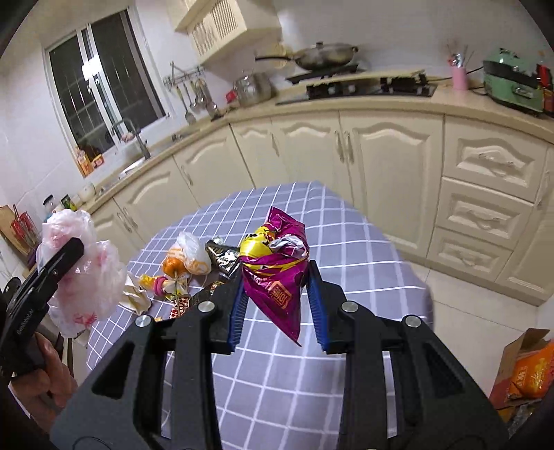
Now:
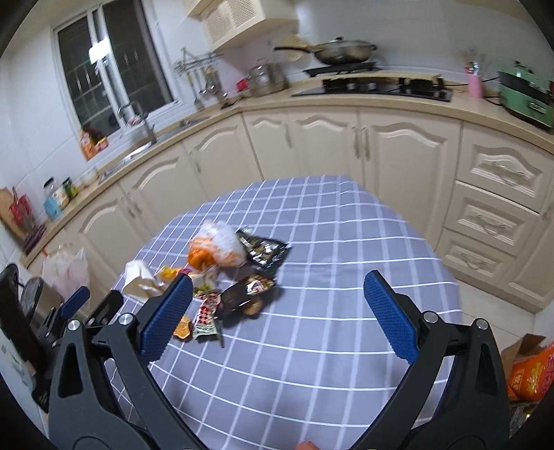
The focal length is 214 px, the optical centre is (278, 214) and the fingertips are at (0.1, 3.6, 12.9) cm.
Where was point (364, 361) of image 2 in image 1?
[311, 366]
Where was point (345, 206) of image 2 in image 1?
[310, 212]
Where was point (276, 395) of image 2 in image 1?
[228, 393]
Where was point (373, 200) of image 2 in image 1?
[339, 205]
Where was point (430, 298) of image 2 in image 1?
[388, 303]
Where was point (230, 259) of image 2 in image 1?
[195, 267]
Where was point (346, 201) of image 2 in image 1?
[312, 207]
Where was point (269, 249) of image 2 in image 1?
[233, 257]
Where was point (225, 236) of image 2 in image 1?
[191, 246]
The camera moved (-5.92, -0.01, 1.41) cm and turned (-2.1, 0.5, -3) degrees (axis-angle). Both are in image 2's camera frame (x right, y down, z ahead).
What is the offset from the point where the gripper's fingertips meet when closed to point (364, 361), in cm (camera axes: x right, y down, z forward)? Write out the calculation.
In image 1: (311, 366)
Lens distortion: too large to triangulate
Depth ≈ 15.5 cm
Right of the camera ≈ 8.2 cm
Down from the camera ≈ 14.1 cm
From the fingertips = (right, down, depth) - fingertips = (8.2, 14.1, 15.5) - (0.1, 3.6, 12.9) = (8.1, 10.5, 2.6) cm
Between the fingers? no
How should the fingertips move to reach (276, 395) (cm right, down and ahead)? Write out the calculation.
In image 1: (228, 393)
Lens distortion: too large to triangulate
Depth ≈ 15.0 cm
Right of the camera ≈ -0.2 cm
Down from the camera ≈ 17.5 cm
From the fingertips = (right, down, depth) - fingertips = (-0.2, 17.5, 15.0) - (0.1, 3.6, 12.9) = (-0.3, 13.9, 2.1) cm
Between the fingers? no
